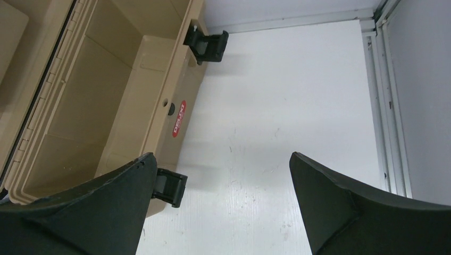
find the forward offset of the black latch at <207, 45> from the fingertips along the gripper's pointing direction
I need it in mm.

301 mm

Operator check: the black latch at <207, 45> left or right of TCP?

left

